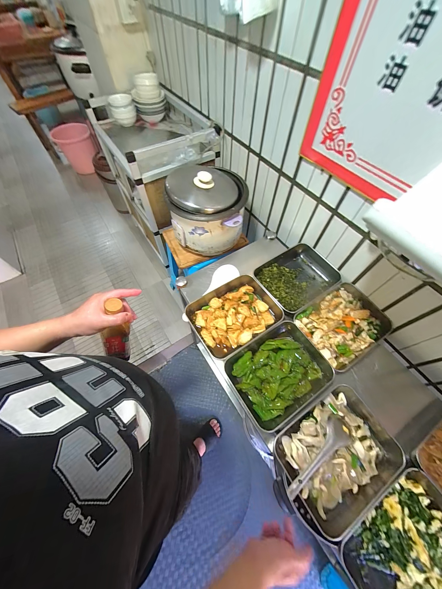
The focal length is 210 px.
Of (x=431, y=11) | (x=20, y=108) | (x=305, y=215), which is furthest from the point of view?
(x=20, y=108)

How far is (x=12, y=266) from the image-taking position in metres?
1.39

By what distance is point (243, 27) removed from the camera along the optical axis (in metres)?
0.61

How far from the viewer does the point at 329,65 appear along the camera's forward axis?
18.26 inches

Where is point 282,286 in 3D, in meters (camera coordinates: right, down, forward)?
(0.202, -0.026, 0.700)

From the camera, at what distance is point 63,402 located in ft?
0.80

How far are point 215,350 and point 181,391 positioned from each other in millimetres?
803

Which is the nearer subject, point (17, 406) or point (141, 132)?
point (17, 406)

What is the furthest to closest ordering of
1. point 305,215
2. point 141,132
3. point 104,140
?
point 141,132, point 104,140, point 305,215

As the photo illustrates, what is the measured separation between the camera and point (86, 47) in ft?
3.70

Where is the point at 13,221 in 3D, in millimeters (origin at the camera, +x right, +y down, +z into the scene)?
(-1587, -562, 1620)

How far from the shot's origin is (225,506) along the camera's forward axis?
1028 millimetres

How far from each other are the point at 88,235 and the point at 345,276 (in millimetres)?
1642

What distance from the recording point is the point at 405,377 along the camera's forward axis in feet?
1.93

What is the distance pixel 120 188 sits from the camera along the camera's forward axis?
1.39 meters

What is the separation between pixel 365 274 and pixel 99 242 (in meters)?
1.62

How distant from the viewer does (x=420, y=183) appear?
29.8 centimetres

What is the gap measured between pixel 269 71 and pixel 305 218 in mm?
433

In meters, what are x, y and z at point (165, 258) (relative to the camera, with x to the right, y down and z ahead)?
(-0.344, -0.221, 1.307)

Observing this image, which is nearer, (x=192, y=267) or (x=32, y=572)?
(x=32, y=572)

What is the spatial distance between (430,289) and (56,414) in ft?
2.50

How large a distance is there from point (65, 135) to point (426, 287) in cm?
247.7

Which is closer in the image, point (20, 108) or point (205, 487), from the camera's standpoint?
point (205, 487)
